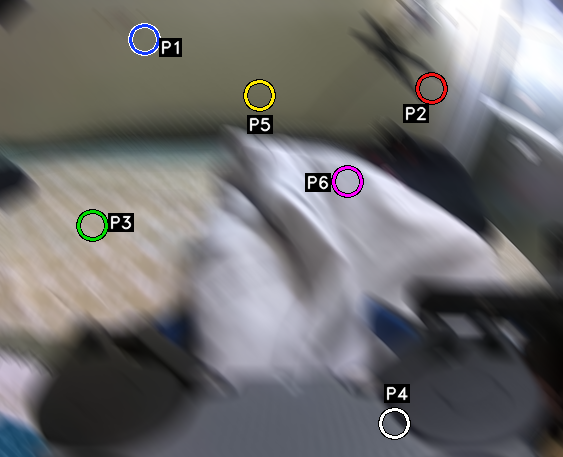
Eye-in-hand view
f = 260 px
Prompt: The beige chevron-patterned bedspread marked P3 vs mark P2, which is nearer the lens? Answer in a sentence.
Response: The beige chevron-patterned bedspread marked P3 is nearer the lens.

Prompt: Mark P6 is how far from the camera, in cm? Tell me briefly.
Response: About 16 cm from the camera.

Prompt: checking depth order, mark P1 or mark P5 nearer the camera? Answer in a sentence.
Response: That's mark P1.

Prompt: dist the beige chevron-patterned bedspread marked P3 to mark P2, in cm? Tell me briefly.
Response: Straight line: 72 cm.

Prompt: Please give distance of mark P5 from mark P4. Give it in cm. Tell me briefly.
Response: About 48 cm apart.

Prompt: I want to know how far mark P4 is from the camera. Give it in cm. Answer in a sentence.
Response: It's roughly 4 cm from the lens.

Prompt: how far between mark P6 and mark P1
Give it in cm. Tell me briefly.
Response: roughly 41 cm

